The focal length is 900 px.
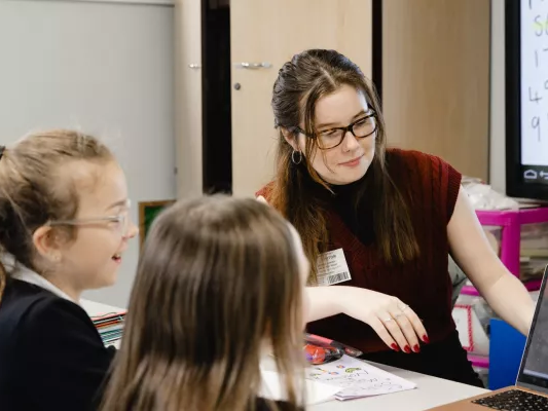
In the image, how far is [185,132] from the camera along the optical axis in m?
3.78

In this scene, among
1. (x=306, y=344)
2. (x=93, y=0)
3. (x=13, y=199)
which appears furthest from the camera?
(x=93, y=0)

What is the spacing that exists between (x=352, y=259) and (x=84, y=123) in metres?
2.11

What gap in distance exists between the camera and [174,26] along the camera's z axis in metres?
3.94

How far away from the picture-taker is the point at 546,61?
8.62ft

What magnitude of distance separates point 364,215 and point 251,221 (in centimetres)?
93

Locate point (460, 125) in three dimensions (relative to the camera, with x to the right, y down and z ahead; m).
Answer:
(0.62, -0.27, 3.00)

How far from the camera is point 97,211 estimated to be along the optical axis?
53.1 inches

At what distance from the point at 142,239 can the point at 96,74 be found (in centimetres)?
73

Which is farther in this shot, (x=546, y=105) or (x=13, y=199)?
(x=546, y=105)

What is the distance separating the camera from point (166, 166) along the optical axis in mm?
4004

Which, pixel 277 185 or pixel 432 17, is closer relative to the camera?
pixel 277 185

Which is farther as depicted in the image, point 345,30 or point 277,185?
point 345,30

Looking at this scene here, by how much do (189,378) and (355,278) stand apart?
94 centimetres

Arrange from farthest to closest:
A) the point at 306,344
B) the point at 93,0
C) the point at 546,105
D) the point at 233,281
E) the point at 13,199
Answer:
the point at 93,0 > the point at 546,105 > the point at 306,344 > the point at 13,199 > the point at 233,281

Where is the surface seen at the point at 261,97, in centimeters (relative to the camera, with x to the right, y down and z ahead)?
(-4, -39, 327)

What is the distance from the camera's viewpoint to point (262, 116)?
129 inches

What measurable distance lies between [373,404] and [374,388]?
76 millimetres

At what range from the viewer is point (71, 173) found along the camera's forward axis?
1.33 m

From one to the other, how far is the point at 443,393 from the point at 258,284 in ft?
2.33

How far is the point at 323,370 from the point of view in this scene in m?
1.78

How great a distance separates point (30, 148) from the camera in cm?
133

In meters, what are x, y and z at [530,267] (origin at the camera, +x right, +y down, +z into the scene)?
(0.76, 0.19, 2.67)
